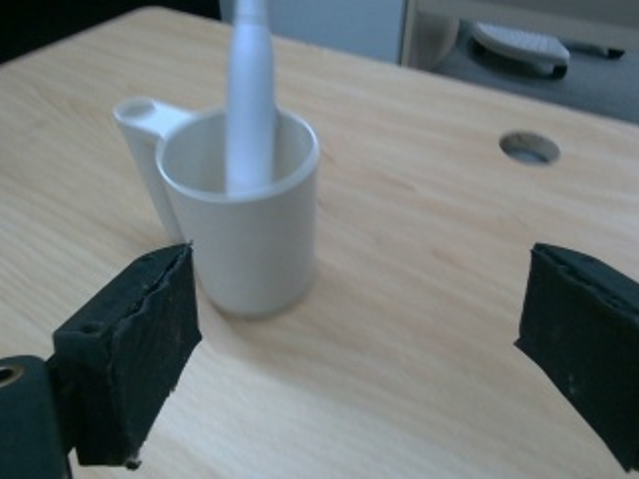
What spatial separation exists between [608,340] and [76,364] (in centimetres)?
8.4

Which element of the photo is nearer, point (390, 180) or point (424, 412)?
point (424, 412)

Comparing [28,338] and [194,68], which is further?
[194,68]

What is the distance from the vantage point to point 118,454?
0.067 metres

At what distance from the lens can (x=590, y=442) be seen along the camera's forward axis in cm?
20.5

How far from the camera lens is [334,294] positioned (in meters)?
0.267

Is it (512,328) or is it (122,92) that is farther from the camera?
(122,92)

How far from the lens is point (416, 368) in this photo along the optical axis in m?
0.232

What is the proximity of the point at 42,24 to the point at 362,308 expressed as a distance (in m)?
1.362

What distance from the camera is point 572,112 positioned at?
41.0 cm

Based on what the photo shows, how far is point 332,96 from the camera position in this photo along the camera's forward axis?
1.427ft

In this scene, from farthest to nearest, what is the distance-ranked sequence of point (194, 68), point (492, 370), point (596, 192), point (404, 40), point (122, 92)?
point (404, 40), point (194, 68), point (122, 92), point (596, 192), point (492, 370)

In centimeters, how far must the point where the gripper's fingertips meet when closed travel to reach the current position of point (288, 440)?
13.4

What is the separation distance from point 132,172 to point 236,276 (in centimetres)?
17.1

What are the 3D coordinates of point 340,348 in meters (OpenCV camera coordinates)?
(0.012, 0.061, 0.242)

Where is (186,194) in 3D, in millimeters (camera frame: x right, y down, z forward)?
(-62, -21, 202)

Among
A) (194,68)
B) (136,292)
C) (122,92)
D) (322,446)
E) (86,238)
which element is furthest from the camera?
(194,68)

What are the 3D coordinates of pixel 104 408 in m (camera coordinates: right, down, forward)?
(-0.032, 0.025, 0.065)

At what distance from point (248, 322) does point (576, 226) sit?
0.236 m

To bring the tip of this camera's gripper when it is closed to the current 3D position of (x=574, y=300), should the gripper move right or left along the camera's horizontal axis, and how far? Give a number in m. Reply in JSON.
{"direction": "right", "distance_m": 0.037}

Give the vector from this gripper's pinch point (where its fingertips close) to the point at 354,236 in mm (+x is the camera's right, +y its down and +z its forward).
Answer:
(15, -8, 189)

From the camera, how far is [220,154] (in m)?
0.242

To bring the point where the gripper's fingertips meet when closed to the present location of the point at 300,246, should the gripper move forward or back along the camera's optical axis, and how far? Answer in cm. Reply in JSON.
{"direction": "forward", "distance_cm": 13.1}

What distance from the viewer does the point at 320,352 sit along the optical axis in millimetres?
240

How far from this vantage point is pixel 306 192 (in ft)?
0.728

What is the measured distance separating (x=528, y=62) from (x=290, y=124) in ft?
6.177

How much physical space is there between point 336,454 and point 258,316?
3.52 inches
